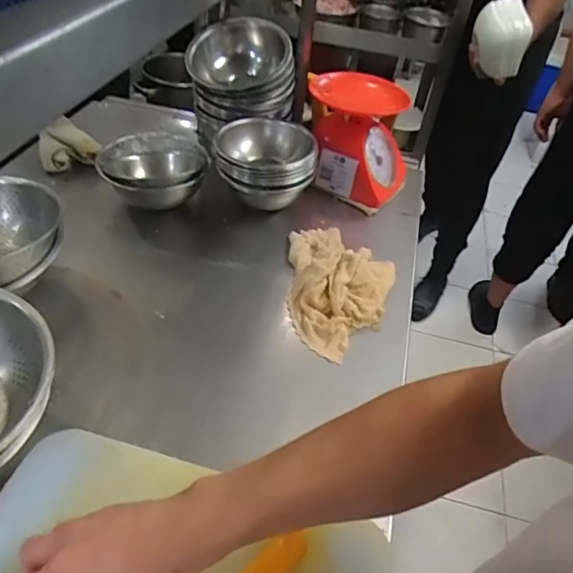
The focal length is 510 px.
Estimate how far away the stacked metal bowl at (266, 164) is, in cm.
81.2
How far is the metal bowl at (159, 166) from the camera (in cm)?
81.7
